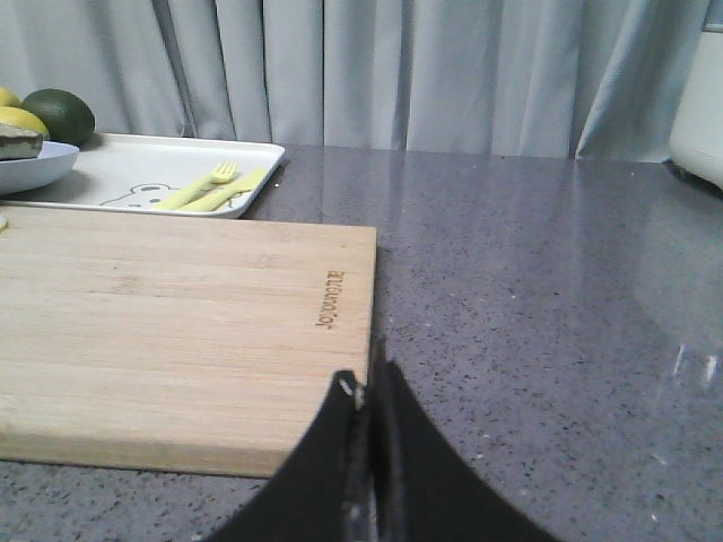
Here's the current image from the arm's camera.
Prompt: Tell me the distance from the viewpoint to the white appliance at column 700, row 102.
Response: 60.2 cm.

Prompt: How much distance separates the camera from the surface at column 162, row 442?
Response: 21.0 cm.

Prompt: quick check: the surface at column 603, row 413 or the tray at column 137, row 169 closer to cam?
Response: The surface at column 603, row 413.

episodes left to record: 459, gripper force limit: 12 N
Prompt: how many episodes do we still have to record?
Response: There are 459 episodes left to record.

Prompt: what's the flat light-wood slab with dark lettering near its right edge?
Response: a wooden cutting board

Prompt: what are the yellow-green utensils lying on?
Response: They're lying on the white tray with a dark rim.

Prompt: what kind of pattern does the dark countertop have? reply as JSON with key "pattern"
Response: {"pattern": "speckled"}

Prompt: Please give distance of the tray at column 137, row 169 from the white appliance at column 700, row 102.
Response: 60.0 cm.

